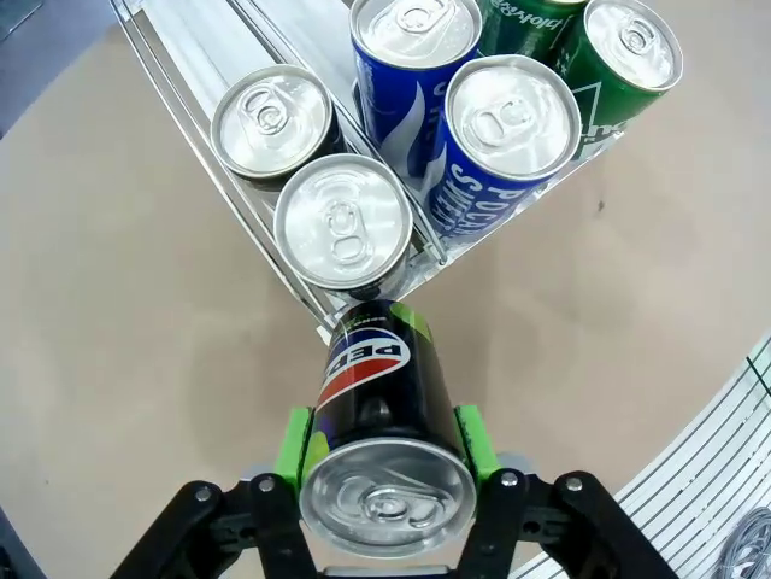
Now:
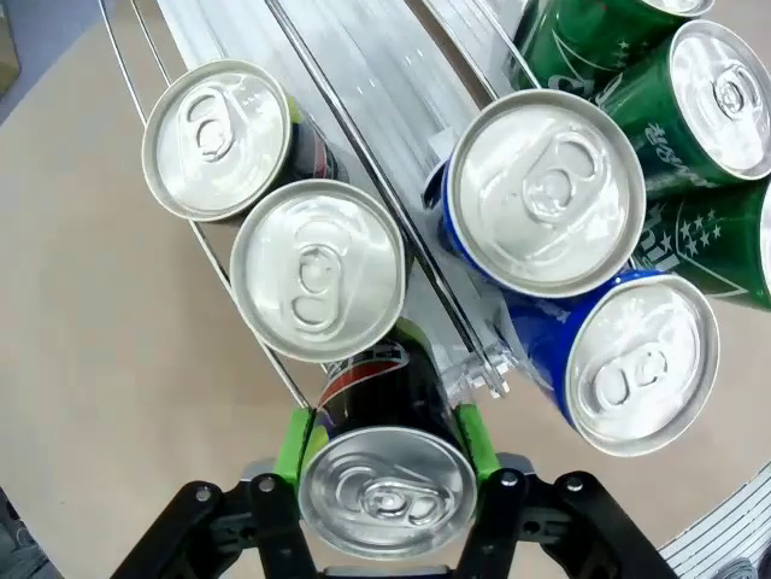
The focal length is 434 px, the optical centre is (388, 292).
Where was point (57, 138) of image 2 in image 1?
[63, 135]
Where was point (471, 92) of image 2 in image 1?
hidden
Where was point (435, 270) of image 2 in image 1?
hidden
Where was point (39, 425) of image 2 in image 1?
[32, 401]
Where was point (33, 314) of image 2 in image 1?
[33, 289]
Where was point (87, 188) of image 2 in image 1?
[89, 170]
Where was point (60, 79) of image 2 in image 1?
[66, 89]
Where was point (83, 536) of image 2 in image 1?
[71, 521]
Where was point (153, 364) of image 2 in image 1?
[143, 311]
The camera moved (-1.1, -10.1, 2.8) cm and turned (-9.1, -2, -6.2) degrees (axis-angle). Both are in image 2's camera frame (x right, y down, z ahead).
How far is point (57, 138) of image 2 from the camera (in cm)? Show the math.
In image 1: (63, 135)
Lens distortion: too large to triangulate
Depth by eye ≈ 25.2 cm
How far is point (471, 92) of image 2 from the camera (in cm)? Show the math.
In image 1: hidden, so can't triangulate
Depth by eye ≈ 22.7 cm
